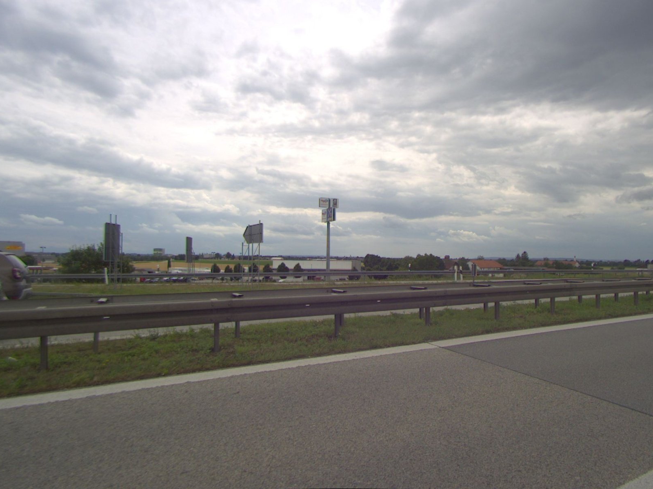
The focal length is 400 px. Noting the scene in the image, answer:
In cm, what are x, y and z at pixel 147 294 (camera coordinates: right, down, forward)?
(-284, 76, 653)

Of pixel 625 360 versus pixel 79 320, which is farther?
pixel 625 360

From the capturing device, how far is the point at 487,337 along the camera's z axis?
6.54 meters

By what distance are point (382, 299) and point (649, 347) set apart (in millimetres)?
4204

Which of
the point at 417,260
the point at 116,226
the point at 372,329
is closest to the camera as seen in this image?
the point at 372,329

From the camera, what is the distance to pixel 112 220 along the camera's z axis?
75.7 ft

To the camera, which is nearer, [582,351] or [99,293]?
[582,351]

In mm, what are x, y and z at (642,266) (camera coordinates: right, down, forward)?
(34231, 2290, 41851)

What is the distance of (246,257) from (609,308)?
1713cm

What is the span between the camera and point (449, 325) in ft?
24.2

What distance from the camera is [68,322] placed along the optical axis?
470 cm

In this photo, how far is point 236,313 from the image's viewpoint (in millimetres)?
5667

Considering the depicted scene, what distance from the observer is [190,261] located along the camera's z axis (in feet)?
108

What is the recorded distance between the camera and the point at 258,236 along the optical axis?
2091cm

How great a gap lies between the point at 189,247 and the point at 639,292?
30335mm

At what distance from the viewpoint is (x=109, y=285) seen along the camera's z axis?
724cm

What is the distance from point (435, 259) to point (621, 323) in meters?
39.9

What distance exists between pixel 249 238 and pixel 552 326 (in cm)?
1549

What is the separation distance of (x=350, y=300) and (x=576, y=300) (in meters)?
8.04

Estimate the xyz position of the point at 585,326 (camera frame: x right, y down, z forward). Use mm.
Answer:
(5050, 1536, 7568)

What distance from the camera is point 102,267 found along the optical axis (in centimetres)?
733

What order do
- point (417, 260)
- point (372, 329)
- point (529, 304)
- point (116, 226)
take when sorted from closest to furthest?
point (372, 329), point (529, 304), point (116, 226), point (417, 260)

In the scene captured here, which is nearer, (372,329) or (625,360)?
(625,360)
